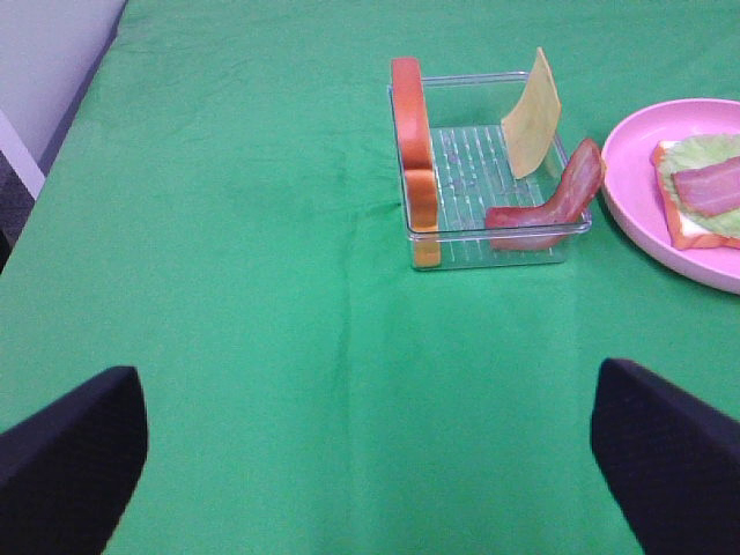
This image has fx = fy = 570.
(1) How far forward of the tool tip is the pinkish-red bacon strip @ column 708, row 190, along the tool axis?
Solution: About 32.8 centimeters
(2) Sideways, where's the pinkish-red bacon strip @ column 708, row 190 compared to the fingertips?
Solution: 26.8 centimeters to the right
